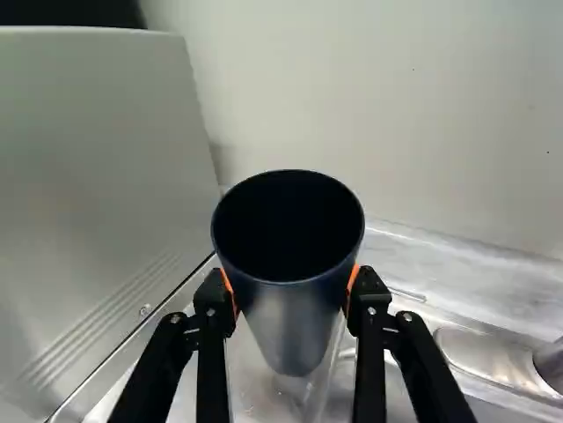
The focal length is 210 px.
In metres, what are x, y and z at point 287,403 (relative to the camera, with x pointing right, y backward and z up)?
(-0.003, -0.216, -0.191)

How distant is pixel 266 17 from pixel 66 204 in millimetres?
282

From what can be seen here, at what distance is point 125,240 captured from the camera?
0.214m

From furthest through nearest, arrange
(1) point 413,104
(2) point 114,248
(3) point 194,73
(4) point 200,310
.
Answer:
(3) point 194,73
(1) point 413,104
(2) point 114,248
(4) point 200,310

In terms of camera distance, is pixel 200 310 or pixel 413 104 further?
pixel 413 104

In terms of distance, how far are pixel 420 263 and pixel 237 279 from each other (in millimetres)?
303

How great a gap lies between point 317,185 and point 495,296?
333mm

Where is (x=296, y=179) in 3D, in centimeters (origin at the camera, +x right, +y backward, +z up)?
(0.5, -13.7, 2.7)

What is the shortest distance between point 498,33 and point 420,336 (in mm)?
267

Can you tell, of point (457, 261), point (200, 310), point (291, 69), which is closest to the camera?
point (200, 310)

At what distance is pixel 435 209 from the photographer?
283 mm

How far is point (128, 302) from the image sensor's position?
23.6 cm

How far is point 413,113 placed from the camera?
23.6 cm

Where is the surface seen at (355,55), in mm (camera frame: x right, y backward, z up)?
(73, -228, 182)

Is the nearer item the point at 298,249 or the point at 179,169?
the point at 298,249

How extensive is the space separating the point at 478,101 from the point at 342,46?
0.503 feet

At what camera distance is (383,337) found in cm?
10.7

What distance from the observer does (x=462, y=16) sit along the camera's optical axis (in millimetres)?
180

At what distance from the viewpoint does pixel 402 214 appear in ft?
1.003

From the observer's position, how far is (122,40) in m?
0.167

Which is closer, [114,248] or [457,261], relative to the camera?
[114,248]

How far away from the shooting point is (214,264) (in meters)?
0.355

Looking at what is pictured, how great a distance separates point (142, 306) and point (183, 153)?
19.2cm
